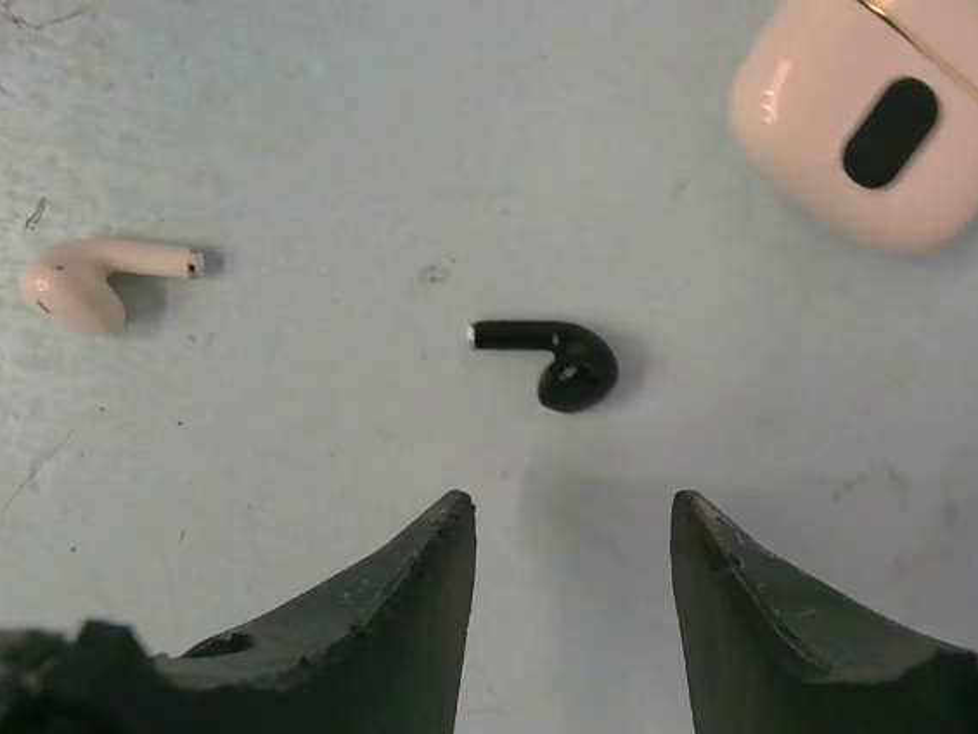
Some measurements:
### Work out how far left or right the charging case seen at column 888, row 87 is from the claw. Answer in a sentence.
It's 2.2 in to the right.

### Which way should I jog the tool to line it up with the beige earbud seen at column 63, row 277, left or right? Tell me briefly.
Left, as far as I can tell.

### Does the ray from the fingers go within 1 in of the small black curled earbud seen at column 579, row 379?
yes

